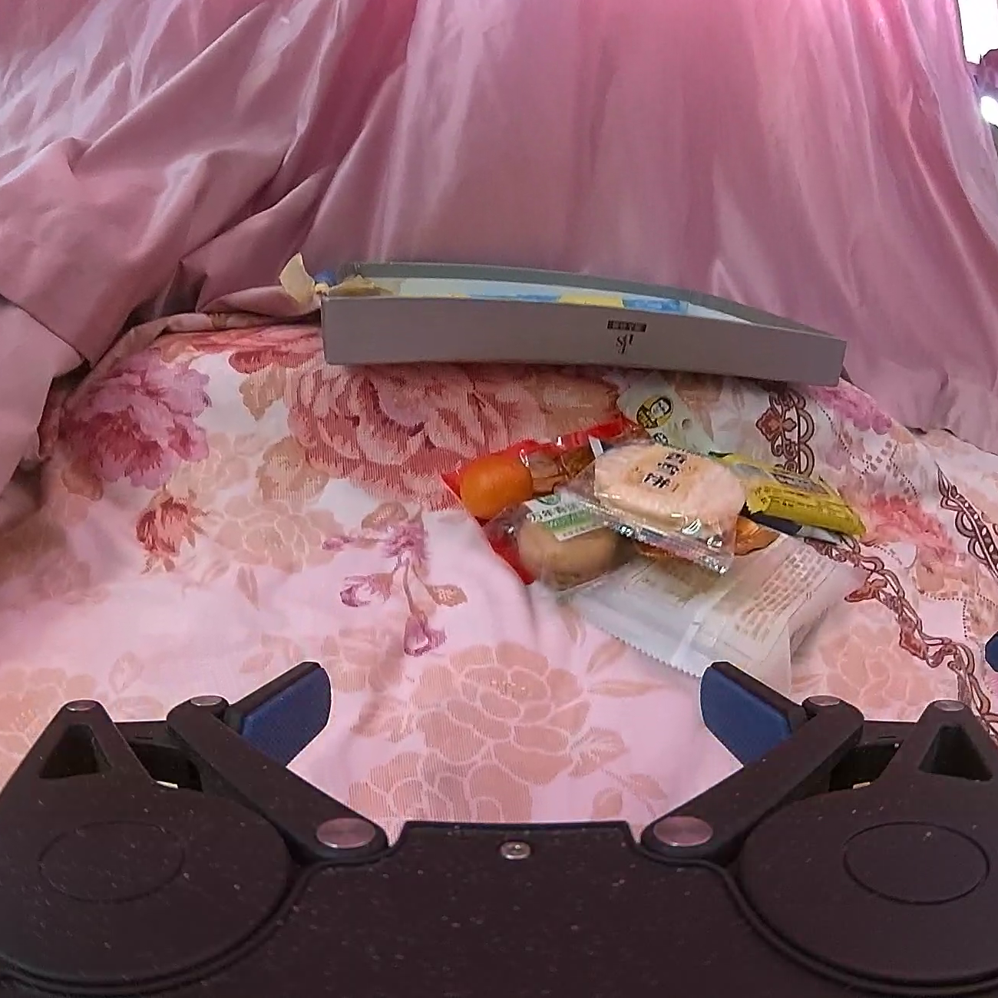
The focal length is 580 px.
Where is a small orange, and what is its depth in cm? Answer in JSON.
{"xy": [494, 483], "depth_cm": 27.7}
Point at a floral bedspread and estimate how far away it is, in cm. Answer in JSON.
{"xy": [246, 507], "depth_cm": 27.3}
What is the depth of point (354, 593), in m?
0.244
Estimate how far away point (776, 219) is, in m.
0.557
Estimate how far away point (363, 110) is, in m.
0.428
